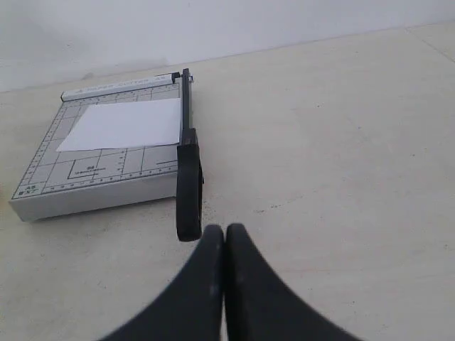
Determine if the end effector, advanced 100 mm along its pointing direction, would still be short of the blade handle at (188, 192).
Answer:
yes
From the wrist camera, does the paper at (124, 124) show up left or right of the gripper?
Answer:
left
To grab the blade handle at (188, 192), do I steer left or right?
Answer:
left
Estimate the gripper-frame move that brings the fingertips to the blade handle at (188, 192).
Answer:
2.9 cm left, then 5.9 cm down, then 16.1 cm forward
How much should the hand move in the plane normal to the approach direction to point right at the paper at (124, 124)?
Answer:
12.2 cm left, then 4.5 cm down
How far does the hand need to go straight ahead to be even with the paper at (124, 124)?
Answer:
about 32.3 cm
